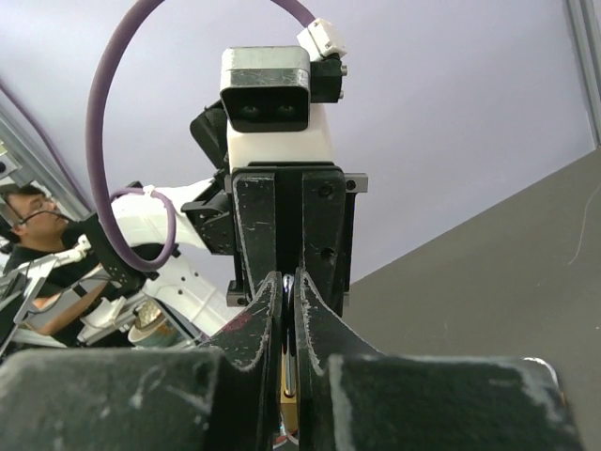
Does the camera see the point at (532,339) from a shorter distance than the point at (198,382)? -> No
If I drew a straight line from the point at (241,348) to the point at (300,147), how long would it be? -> 14.3 cm
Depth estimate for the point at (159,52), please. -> 65.2 cm
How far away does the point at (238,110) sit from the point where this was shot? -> 17.9 cm
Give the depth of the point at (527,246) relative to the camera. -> 63.6 cm
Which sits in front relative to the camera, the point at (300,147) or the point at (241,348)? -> The point at (241,348)
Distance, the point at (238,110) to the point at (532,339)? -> 51.8 cm
